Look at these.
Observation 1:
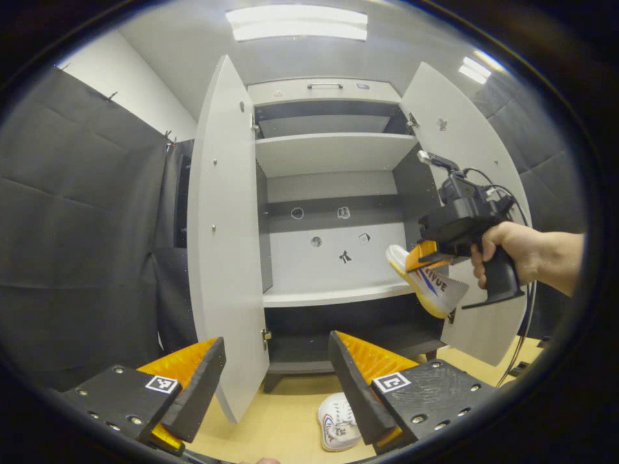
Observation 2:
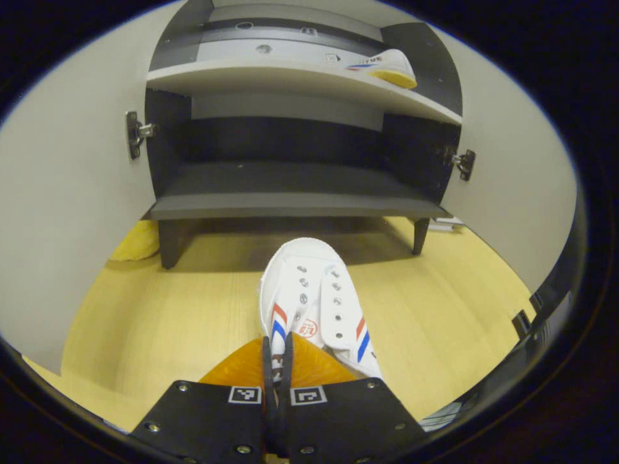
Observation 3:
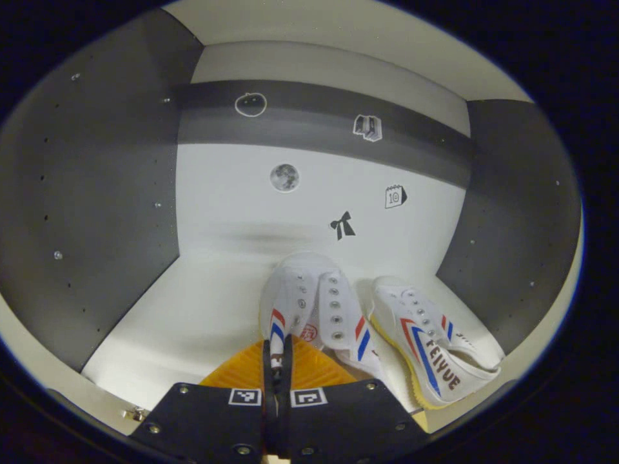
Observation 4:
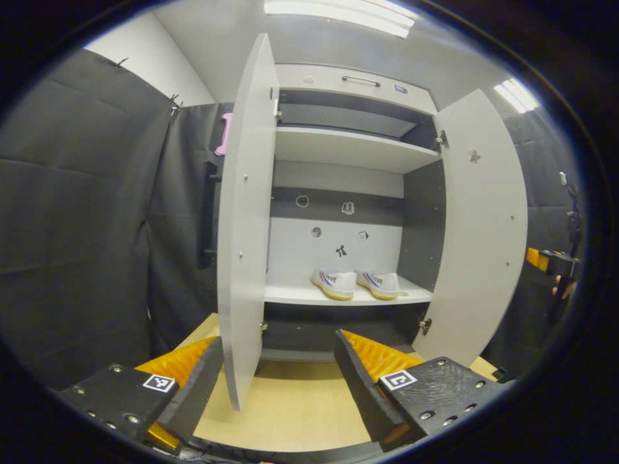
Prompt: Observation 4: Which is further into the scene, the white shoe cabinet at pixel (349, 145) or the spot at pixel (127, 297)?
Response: spot at pixel (127, 297)

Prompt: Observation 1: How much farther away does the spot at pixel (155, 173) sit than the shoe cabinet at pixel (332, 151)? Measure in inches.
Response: 10.5

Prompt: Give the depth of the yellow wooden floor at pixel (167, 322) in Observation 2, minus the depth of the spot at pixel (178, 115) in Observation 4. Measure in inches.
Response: -29.8

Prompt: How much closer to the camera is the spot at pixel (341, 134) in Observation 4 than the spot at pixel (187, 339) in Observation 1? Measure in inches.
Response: 6.7

